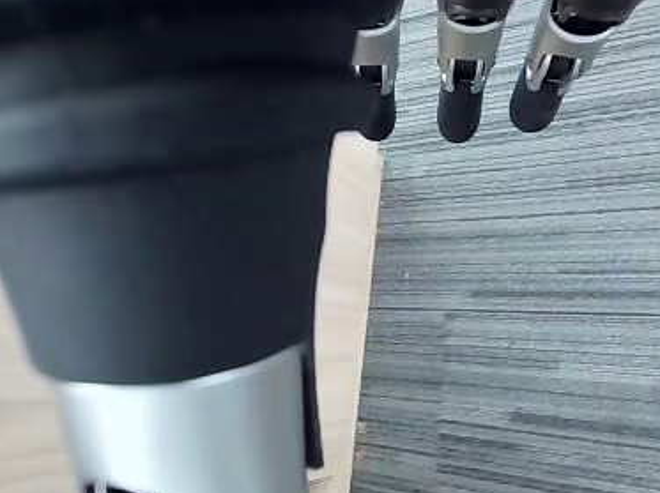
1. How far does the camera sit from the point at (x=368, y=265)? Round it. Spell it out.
twenty-nine inches
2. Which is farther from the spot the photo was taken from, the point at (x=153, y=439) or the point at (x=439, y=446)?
the point at (x=439, y=446)
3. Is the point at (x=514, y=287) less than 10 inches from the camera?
nope
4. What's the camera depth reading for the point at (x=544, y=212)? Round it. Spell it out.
twenty-five inches
